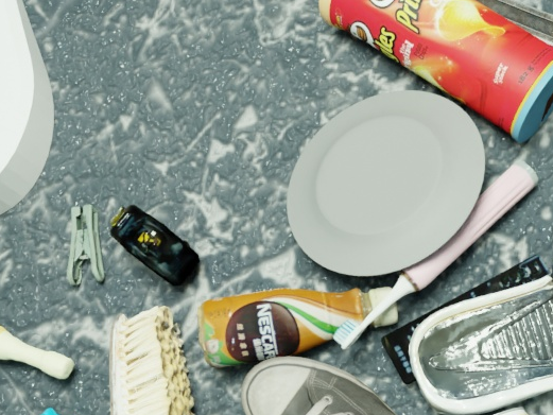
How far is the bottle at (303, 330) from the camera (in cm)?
82.6
